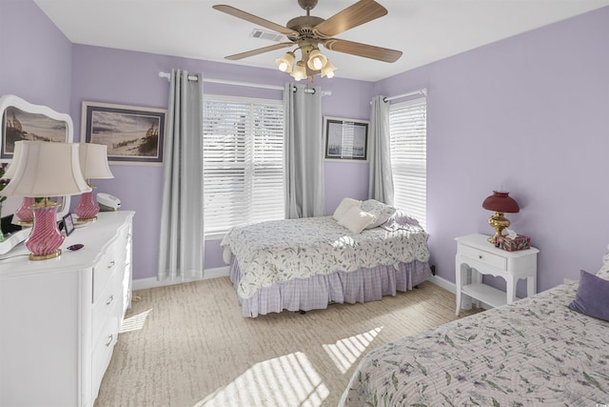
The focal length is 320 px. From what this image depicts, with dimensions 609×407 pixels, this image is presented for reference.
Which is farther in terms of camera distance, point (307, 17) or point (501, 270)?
point (501, 270)

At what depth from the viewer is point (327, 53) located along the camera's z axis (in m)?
3.56

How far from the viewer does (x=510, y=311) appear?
1827 millimetres

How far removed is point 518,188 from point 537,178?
184 mm

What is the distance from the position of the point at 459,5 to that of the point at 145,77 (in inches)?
124

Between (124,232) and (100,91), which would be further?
(100,91)

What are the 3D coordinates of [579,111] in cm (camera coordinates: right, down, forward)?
(215, -72, 254)

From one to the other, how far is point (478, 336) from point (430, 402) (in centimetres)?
57

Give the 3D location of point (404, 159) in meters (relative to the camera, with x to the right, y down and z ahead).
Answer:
(1.36, -0.59, 4.38)

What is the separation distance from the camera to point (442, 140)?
3760 mm

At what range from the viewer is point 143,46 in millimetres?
3381

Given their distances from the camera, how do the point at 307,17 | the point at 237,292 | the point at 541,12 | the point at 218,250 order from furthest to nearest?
the point at 218,250, the point at 237,292, the point at 541,12, the point at 307,17

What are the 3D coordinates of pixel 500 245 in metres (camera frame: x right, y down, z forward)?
(1.69, 0.36, 2.80)

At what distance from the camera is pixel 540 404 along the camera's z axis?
1104 mm

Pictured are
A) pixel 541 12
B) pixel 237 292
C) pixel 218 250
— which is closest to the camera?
pixel 541 12

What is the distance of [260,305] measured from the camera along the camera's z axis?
2.97m

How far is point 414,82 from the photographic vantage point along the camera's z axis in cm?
410

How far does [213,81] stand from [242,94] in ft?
1.31

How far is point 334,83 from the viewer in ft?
14.9

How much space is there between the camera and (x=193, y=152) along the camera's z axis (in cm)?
377

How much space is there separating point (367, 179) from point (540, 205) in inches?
93.3

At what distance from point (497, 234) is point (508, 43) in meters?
1.78
